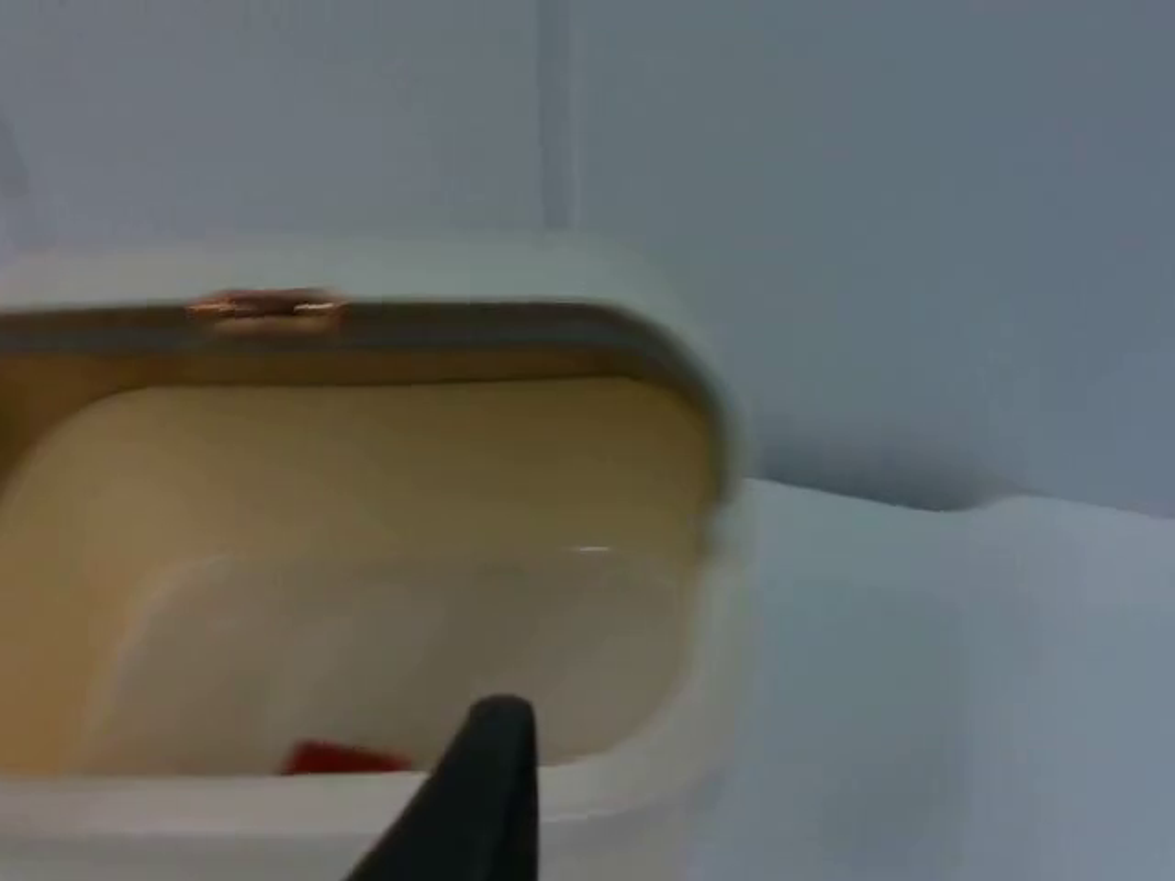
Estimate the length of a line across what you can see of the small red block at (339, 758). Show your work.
Real size ≈ 5.5 cm
Edges: (289, 758), (402, 758)
Size in the image = 402 - 289 = 113 px
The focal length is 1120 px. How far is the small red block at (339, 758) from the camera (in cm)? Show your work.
Depth = focal length · real size / size in the image = 1120 · 5.5 / 113 = 54.5 cm
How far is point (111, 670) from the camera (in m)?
0.586
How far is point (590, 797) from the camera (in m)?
0.375
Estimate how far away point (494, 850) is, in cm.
8.2
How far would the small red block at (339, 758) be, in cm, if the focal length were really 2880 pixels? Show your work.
Depth = focal length · real size / size in the image = 2880 · 5.5 / 113 = 140.2 cm
